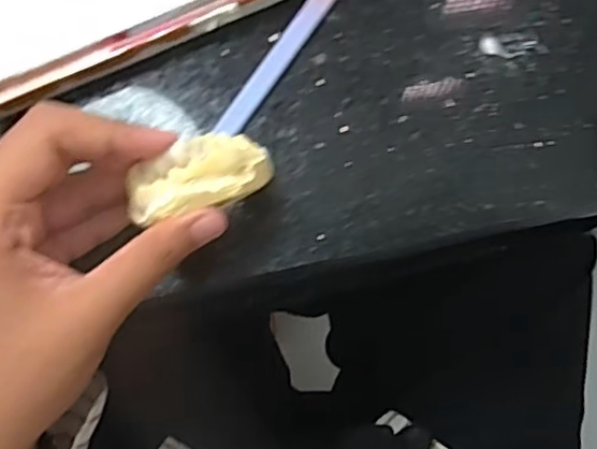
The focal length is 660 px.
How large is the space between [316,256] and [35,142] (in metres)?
0.117

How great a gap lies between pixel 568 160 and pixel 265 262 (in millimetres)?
142

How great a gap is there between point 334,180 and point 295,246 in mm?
34

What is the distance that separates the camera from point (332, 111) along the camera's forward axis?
29.2 cm

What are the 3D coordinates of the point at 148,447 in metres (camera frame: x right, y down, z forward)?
(-0.102, 0.153, 0.448)

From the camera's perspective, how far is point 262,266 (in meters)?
0.272

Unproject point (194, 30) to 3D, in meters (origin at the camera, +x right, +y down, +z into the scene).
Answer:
(-0.042, -0.080, 0.284)

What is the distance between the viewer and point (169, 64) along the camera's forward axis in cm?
29.1

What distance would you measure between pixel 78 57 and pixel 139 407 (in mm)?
265

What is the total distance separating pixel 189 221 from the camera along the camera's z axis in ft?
0.766

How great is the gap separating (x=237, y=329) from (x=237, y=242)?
0.201 m

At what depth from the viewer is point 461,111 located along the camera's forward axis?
29.5cm

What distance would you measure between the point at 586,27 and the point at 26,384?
278mm

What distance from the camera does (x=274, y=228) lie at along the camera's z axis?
10.92 inches

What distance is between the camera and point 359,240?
27.9 centimetres

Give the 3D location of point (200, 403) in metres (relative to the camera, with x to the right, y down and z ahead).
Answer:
(-0.068, 0.125, 0.456)

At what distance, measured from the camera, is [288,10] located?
0.297 metres

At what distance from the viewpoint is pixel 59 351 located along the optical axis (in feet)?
0.703
